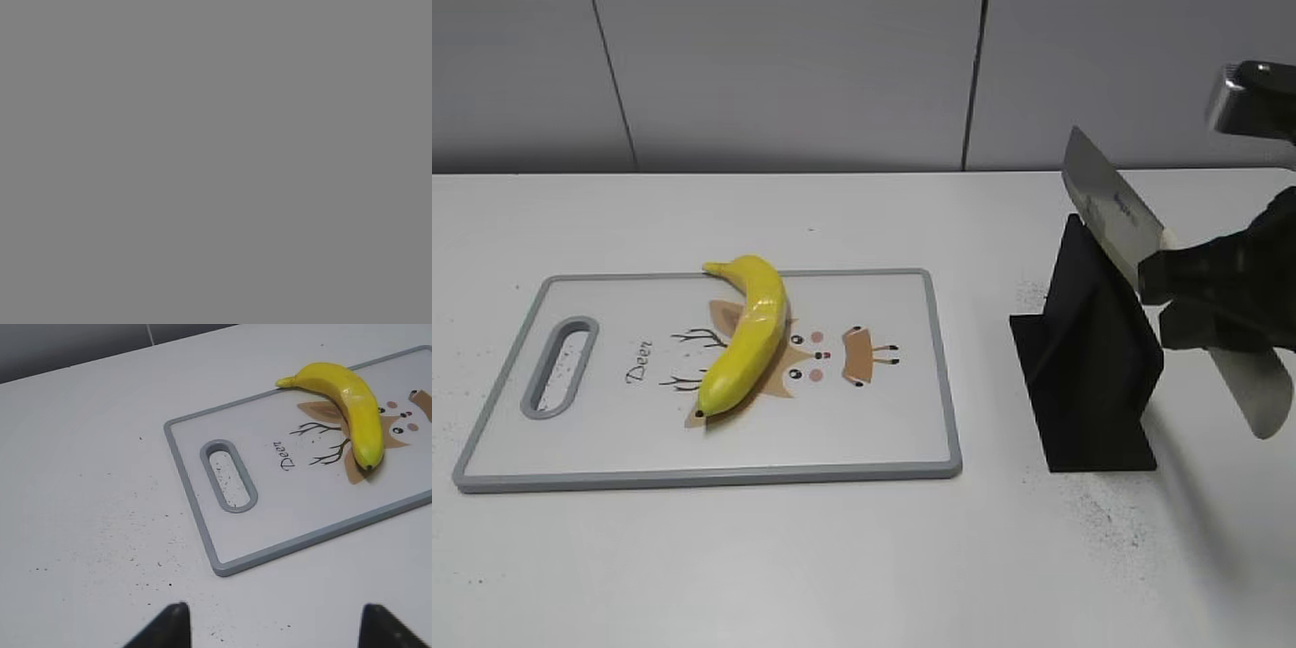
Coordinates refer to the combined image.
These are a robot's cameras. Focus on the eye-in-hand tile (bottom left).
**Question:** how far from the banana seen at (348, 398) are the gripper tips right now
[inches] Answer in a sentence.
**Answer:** Measured from the fingertips, the banana seen at (348, 398) is 15.0 in away.

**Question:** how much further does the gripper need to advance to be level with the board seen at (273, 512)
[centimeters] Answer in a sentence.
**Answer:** The remaining forward travel before the fingers are even with the board seen at (273, 512) is 28.9 cm.

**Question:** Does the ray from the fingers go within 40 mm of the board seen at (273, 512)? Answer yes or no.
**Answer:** No

